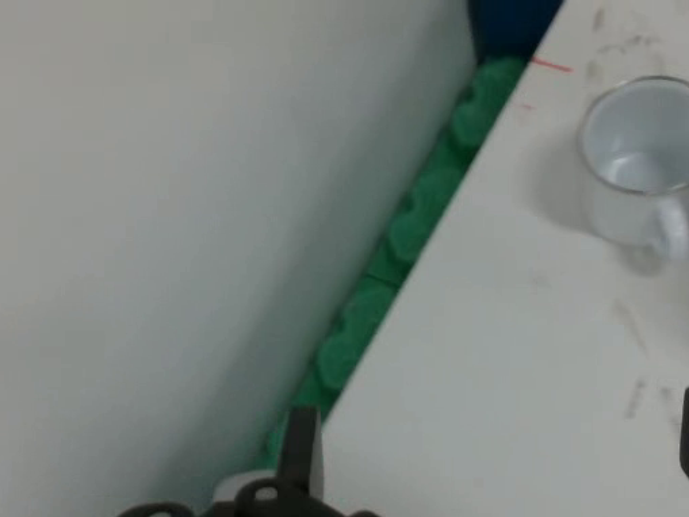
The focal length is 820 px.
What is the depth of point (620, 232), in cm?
54.3
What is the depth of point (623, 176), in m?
0.581
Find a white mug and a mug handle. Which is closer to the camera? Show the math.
White mug: pixel (651, 136), depth ≈ 56.1 cm
Mug handle: pixel (672, 236), depth ≈ 49.6 cm
Comparison: 49.6 < 56.1
Closer to the camera: mug handle
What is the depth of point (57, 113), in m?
0.457
